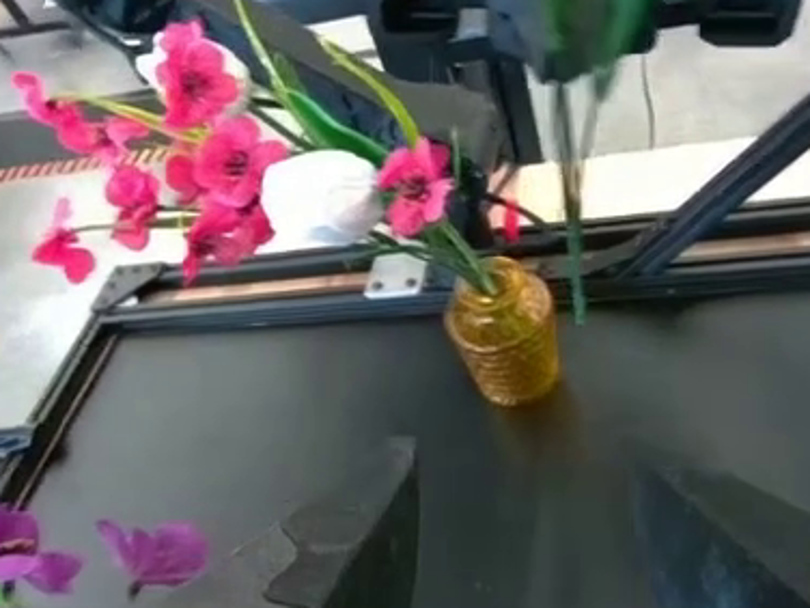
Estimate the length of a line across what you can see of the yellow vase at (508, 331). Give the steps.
Actual size: about 6.8 cm
Opposite edges: (463, 357), (552, 308)
Size in the image = sqrt((552 - 463)^2 + (357 - 308)^2) = 102 px
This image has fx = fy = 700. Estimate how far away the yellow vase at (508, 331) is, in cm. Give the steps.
Distance from the camera = focal length * actual size / size in the image = 700 * 6.8 / 102 = 46.7 cm
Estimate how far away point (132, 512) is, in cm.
54.2
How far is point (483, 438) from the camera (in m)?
0.50
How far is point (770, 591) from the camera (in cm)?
6.6
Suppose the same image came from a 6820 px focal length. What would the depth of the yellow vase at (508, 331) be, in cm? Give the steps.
Distance from the camera = focal length * actual size / size in the image = 6820 * 6.8 / 102 = 454.7 cm
